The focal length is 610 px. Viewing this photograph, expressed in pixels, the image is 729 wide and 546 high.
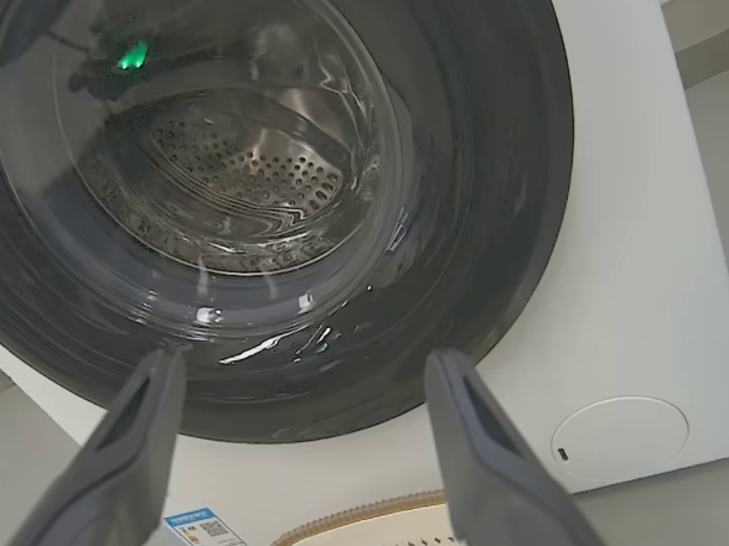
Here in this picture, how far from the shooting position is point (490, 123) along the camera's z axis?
345 millimetres

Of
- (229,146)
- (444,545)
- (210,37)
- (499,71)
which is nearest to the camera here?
(499,71)

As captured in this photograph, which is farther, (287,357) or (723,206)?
(723,206)

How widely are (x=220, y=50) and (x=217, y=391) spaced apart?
0.261m

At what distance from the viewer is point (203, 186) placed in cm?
46.1

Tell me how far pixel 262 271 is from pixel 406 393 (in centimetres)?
14.7

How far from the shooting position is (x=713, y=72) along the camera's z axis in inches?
43.62

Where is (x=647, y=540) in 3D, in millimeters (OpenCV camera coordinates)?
(233, 224, 542)

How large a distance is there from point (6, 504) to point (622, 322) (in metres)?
1.120

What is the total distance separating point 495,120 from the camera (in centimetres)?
34.3

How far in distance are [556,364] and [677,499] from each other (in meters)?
0.185

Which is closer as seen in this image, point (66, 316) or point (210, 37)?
point (210, 37)

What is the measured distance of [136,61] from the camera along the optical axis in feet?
1.300

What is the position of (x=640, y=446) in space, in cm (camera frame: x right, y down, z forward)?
(22.5, 14.4, 53.9)

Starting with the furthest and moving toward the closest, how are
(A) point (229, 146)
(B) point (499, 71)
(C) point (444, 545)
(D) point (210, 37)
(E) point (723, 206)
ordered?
(E) point (723, 206)
(C) point (444, 545)
(A) point (229, 146)
(D) point (210, 37)
(B) point (499, 71)

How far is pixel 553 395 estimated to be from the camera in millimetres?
511

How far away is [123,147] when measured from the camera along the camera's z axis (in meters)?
0.440

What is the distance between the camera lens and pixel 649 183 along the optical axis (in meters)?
0.408

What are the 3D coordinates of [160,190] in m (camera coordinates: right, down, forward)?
(-0.161, -0.065, 0.462)

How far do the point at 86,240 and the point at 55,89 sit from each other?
12.0 centimetres

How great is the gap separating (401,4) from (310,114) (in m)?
0.122

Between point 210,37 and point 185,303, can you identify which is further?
point 185,303

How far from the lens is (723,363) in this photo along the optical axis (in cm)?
48.6
